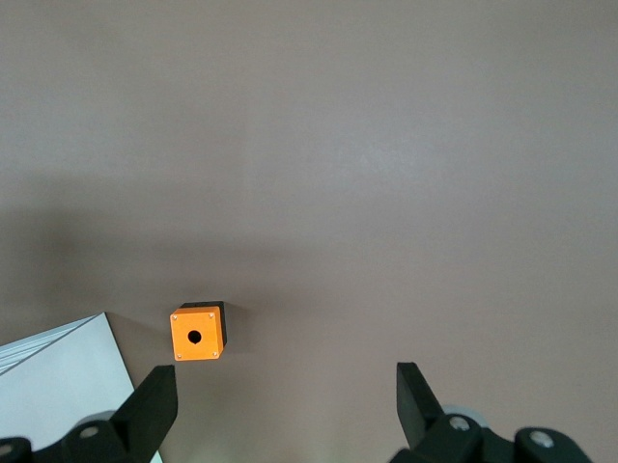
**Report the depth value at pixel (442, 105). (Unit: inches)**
24 inches

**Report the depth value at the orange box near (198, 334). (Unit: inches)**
24 inches

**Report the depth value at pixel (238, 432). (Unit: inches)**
27 inches

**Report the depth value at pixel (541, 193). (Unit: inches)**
24 inches

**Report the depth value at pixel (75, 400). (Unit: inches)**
20 inches

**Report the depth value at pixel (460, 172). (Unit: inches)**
24 inches

